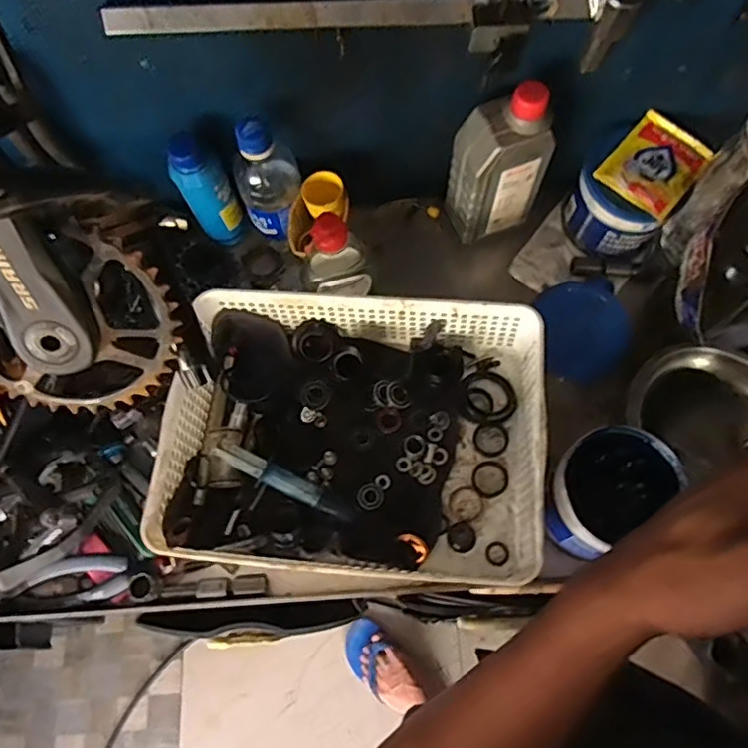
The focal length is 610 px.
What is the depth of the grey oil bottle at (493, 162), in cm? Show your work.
Edges: (531, 79), (467, 244)
True size ≈ 17.3 cm
Size in the image = √((531 - 467)² + (244 - 79)²) = 177 px
Depth = focal length · true size / size in the image = 610 · 17.3 / 177 = 59.6 cm
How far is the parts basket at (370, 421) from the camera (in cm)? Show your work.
Edges: (157, 444), (548, 442)
True size ≈ 36.5 cm
Size in the image = √((548 - 157)² + (444 - 442)²) = 391 px
Depth = focal length · true size / size in the image = 610 · 36.5 / 391 = 56.9 cm
